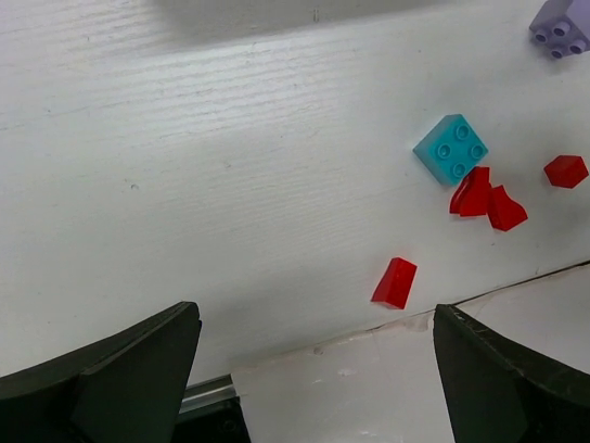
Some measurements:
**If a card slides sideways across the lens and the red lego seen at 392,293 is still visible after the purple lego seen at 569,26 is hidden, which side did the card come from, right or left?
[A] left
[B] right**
[B] right

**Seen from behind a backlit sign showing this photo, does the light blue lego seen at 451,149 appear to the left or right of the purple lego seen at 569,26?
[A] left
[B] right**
[B] right

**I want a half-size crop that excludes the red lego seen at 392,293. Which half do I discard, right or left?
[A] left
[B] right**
[B] right

